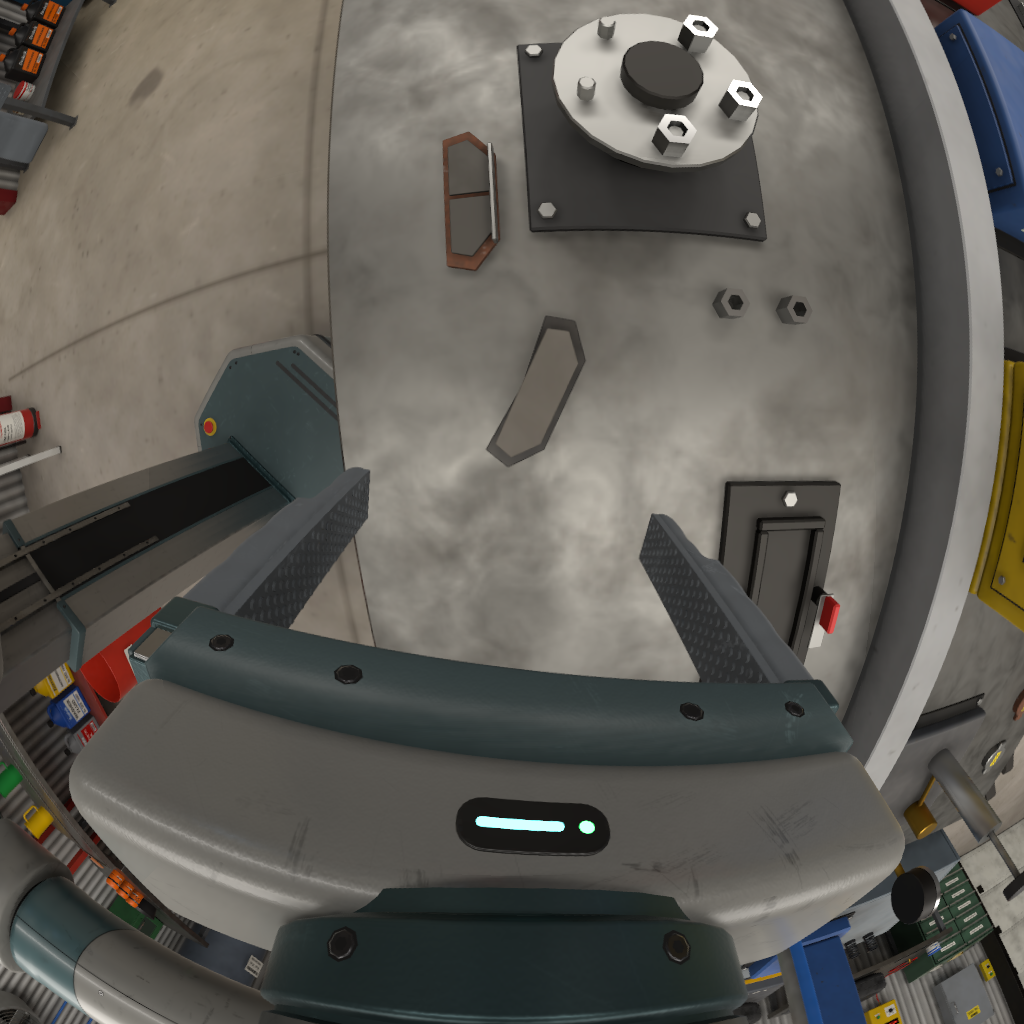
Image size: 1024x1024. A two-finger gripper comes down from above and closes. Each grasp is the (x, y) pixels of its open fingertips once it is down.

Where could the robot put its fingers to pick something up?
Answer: [[427, 223], [516, 217]]

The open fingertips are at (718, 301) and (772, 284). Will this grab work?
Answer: No

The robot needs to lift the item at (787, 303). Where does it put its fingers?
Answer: [[782, 285], [796, 337]]

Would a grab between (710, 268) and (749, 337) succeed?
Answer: Yes

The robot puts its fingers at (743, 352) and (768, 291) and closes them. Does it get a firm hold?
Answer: No

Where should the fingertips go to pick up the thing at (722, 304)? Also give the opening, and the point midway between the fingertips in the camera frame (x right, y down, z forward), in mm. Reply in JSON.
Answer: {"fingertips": [[716, 279], [737, 330]], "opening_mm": 45, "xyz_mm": [175, -169, 323]}

